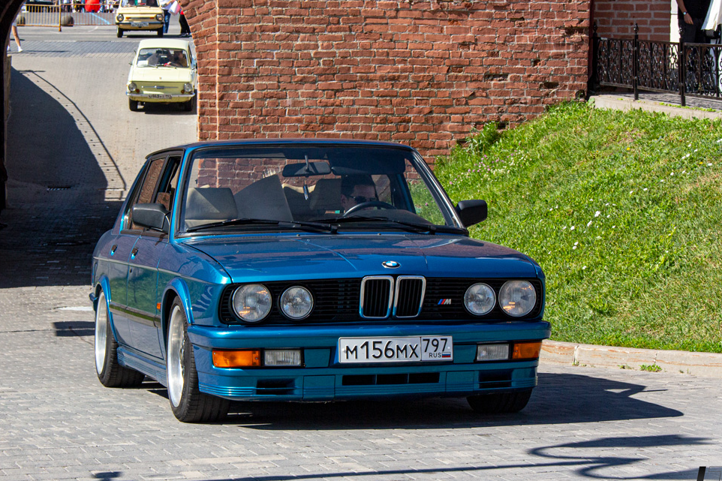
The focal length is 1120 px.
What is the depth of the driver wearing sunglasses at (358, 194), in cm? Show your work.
Opposite edges: (345, 175), (345, 213)
Physical span: about 23.6 cm
Span in the image = 213 - 175 = 38 px
Distance from the camera = focal length * physical span / span in the image = 1120 * 23.6 / 38 = 695.6 cm
